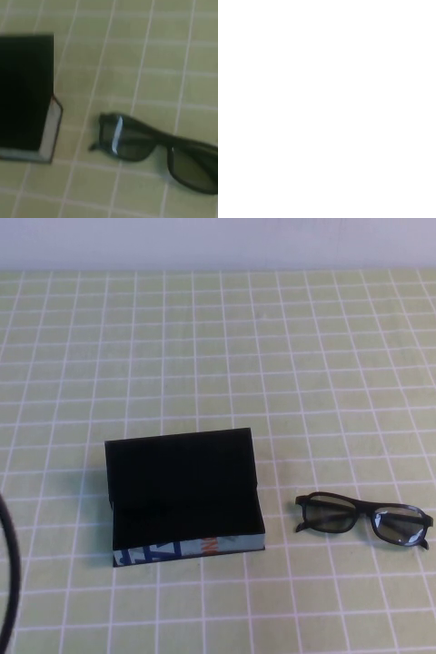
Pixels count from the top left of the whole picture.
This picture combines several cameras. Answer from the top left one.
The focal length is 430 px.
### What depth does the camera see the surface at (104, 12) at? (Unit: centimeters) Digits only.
54.4

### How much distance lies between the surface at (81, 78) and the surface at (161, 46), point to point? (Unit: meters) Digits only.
0.101

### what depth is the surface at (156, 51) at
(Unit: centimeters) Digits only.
49.6

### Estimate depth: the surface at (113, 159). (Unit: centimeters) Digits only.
44.2

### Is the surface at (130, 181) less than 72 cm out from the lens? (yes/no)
yes

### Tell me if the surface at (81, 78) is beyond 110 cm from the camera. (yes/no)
no

